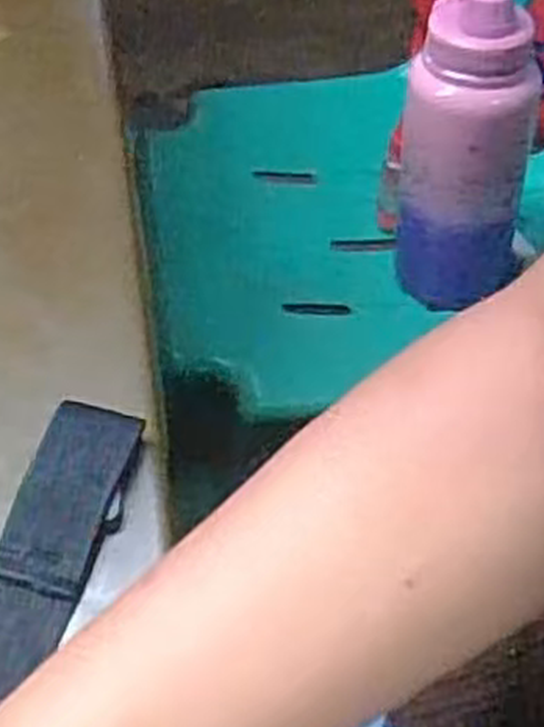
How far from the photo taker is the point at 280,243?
0.857m

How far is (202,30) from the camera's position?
1704 mm

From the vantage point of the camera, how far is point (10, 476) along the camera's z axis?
0.363m

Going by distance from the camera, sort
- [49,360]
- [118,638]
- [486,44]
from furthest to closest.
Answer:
[486,44] > [49,360] > [118,638]

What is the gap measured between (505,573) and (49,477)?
156 mm

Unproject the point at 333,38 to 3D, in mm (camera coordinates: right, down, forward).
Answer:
(117, -607, 1866)

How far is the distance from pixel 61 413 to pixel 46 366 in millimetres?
30

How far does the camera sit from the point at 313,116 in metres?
0.935

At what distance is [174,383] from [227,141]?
27.0cm

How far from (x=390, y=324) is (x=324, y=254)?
0.085m

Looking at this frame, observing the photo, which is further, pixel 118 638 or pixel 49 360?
pixel 49 360

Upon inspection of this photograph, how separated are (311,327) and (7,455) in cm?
46.9

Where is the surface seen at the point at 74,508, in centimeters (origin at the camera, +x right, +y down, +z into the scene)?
(-6.7, 4.9, 34.9)

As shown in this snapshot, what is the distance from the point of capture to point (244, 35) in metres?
1.755

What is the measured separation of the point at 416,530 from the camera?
0.940 feet

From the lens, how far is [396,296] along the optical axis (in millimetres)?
828

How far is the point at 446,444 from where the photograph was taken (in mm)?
298

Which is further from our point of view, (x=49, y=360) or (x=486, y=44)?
(x=486, y=44)

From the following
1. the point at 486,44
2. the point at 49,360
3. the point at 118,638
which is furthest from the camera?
the point at 486,44

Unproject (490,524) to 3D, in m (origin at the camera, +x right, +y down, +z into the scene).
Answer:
(0.057, 0.041, 0.288)

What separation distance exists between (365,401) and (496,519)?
53 mm

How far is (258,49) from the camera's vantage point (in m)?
1.806
